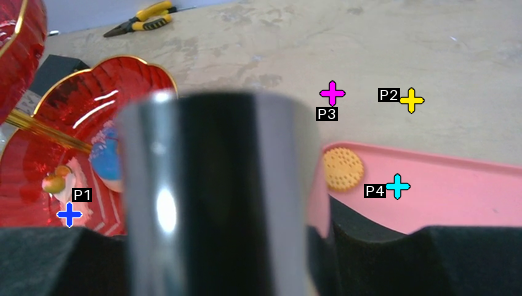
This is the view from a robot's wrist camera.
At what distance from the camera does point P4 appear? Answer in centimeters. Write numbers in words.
twenty-seven centimetres
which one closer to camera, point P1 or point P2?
point P1
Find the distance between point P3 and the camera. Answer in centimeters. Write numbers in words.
thirty-four centimetres
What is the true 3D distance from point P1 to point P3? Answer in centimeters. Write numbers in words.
thirty centimetres
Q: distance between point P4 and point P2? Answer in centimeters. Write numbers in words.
eleven centimetres
